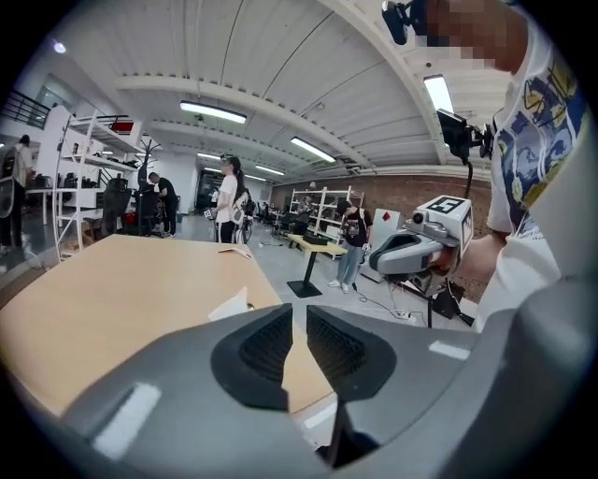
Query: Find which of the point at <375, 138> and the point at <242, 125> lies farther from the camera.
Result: The point at <242, 125> is deeper.
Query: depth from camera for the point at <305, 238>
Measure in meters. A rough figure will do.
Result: I'd estimate 1.5 m.
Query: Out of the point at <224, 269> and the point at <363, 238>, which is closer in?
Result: The point at <224, 269>.
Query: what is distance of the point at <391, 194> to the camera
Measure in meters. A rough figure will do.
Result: About 2.5 m.
